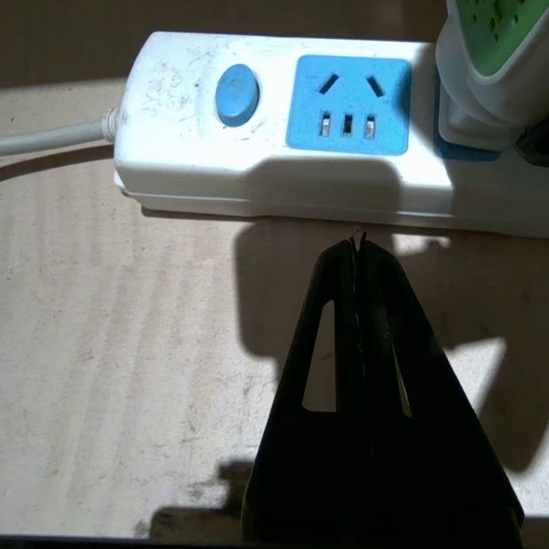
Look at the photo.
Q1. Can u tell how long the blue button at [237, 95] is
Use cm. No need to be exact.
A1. That's around 2 cm.

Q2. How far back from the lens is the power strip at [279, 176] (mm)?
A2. I'd estimate 141 mm.

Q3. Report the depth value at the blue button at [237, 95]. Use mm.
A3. 140 mm or so.

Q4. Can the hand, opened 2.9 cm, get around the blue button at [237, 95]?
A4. Yes.

